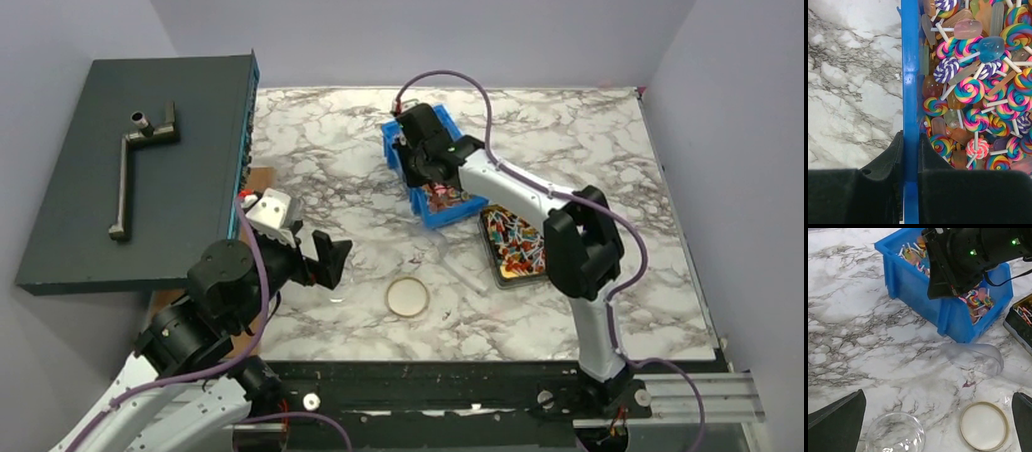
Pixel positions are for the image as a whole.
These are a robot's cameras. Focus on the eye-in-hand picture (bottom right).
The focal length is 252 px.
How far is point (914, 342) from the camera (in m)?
0.491
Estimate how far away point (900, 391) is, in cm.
44.0
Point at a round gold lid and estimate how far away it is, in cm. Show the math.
Pixel: (983, 426)
Edges: (959, 426), (1009, 426)
Apparent span = 1009 - 959 = 50 px
Real span ≈ 8.8 cm
Distance from the camera = focal length · real span / apparent span = 252 · 8.8 / 50 = 44.4 cm
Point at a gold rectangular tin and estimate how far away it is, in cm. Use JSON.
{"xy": [1027, 340], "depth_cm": 51.1}
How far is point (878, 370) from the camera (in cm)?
45.2
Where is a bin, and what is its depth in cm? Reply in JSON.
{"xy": [914, 289], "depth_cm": 46.8}
